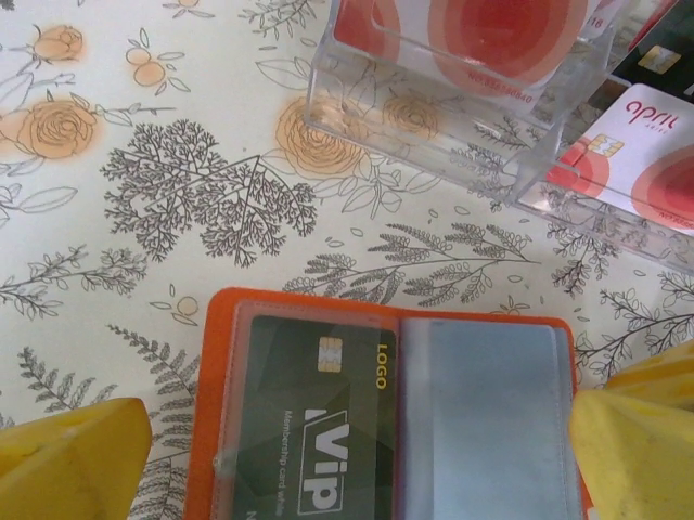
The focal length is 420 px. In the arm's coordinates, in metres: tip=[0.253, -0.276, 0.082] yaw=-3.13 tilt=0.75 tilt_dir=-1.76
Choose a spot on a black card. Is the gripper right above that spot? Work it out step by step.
Black card: at (658, 64)
Spot straight below the gripper: (333, 405)
Offset right in the picture ≈ 0.117 m
Offset up in the picture ≈ 0.120 m
Picture right, in the arm's axes = (cos(yaw), sin(yaw)) = (cos(-3.13), sin(-3.13)) = (-1.000, -0.012)
Picture up, in the arm's axes = (-sin(yaw), cos(yaw)) = (0.012, -1.000)
Move = offset right × picture right + offset up × picture up = 0.117 × (-1.000, -0.012) + 0.120 × (0.012, -1.000) = (-0.116, -0.121) m
Goal = tip + move = (0.253, -0.276) + (-0.116, -0.121) = (0.137, -0.397) m
Distance to move = √((-0.116)² + (-0.121)²) = 0.168 m
Lined up (within 0.02 m)? 0.168 ≥ 0.02, so no
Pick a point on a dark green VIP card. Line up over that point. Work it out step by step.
Dark green VIP card: at (317, 439)
Spot straight below the gripper: (333, 405)
Offset right in the picture ≈ -0.005 m
Offset up in the picture ≈ -0.010 m
Picture right, in the arm's axes = (cos(yaw), sin(yaw)) = (cos(-3.13), sin(-3.13)) = (-1.000, -0.012)
Picture up, in the arm's axes = (-sin(yaw), cos(yaw)) = (0.012, -1.000)
Move = offset right × picture right + offset up × picture up = -0.005 × (-1.000, -0.012) + (-0.010) × (0.012, -1.000) = (0.005, 0.010) m
Goal = tip + move = (0.253, -0.276) + (0.005, 0.010) = (0.258, -0.266) m
Distance to move = √(0.005² + 0.010²) = 0.011 m
Lined up already (within 0.02 m)? 0.011 < 0.02, so yes
